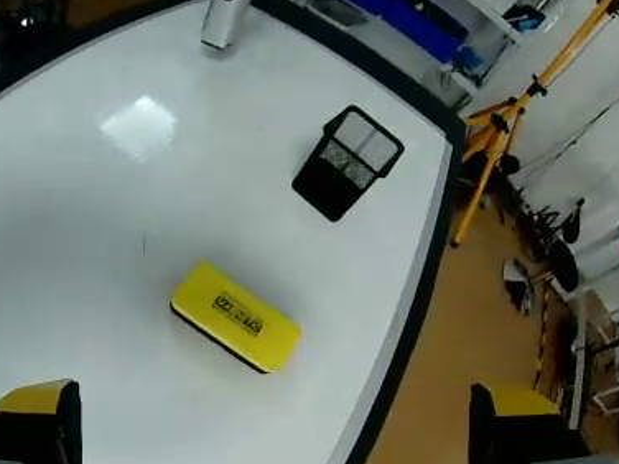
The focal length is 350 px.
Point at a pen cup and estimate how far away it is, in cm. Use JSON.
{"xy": [344, 162], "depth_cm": 34.1}
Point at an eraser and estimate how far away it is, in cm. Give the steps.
Position in the image: (234, 316)
Edges: (183, 282), (290, 356)
Apparent span = sqrt((290 - 183)**2 + (356 - 282)**2) = 130 px
True span ~ 10.8 cm
Distance from the camera = focal length * true span / apparent span = 350 * 10.8 / 130 = 29.1 cm
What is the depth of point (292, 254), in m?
0.363
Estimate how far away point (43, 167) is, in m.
0.309
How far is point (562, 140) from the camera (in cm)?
172.4
